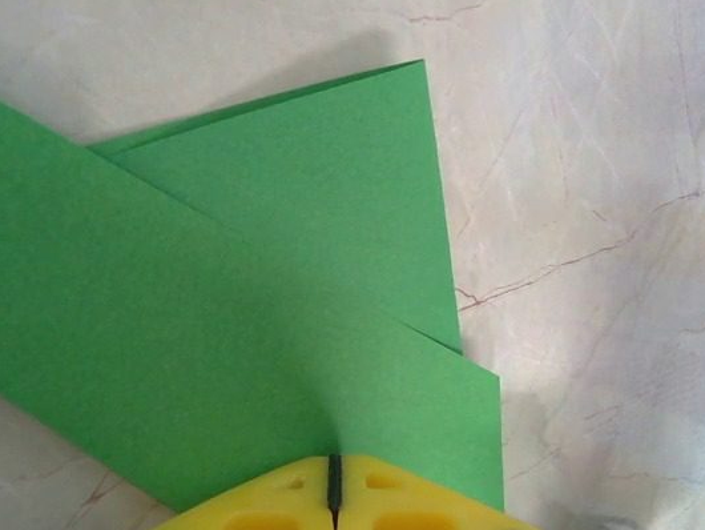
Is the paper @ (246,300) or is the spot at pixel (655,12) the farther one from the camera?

The spot at pixel (655,12).

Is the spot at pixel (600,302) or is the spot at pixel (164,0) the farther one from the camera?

The spot at pixel (600,302).

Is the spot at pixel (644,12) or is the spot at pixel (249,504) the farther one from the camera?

The spot at pixel (644,12).

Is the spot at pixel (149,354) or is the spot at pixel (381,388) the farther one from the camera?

The spot at pixel (381,388).

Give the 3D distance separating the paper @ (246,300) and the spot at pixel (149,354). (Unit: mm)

15 mm.

